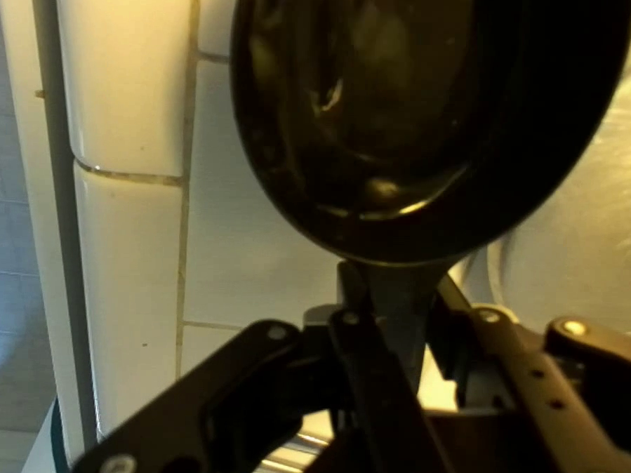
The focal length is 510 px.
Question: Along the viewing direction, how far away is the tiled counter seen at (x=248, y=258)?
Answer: Roughly 0.197 meters.

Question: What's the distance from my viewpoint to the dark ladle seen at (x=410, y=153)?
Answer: Roughly 0.161 meters.

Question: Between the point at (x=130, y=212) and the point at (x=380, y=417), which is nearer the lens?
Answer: The point at (x=380, y=417).

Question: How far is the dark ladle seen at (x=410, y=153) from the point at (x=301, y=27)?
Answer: Roughly 0.050 meters.

